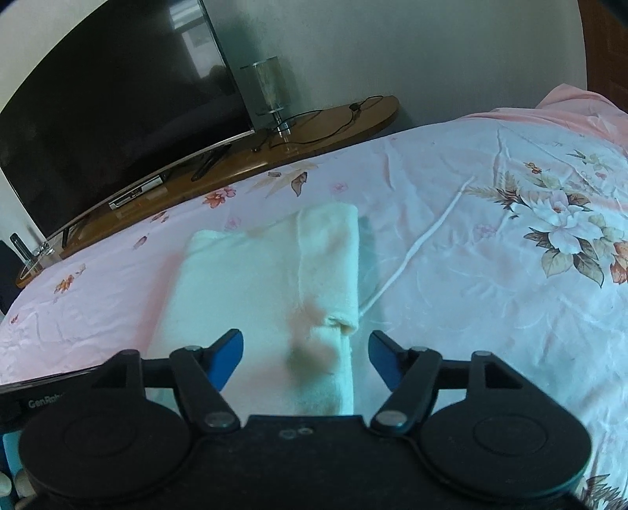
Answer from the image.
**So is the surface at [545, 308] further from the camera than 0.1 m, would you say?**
Yes

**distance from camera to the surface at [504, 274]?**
The z-distance from the camera to the surface at [504, 274] is 0.217 m.

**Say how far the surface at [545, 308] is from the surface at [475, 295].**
A string stretched from the surface at [545, 308] to the surface at [475, 295] would measure 0.067 m.

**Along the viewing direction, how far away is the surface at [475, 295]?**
From where the picture was taken, the surface at [475, 295] is about 0.215 m away.

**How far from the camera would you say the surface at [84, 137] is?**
From where the picture was taken, the surface at [84, 137] is about 0.789 m away.

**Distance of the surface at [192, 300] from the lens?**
Looking through the camera, the surface at [192, 300] is about 0.250 m away.

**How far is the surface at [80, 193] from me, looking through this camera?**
The surface at [80, 193] has a depth from the camera of 0.940 m.

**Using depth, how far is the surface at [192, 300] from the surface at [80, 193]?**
The straight-line distance between the surface at [192, 300] and the surface at [80, 193] is 1.156 m.

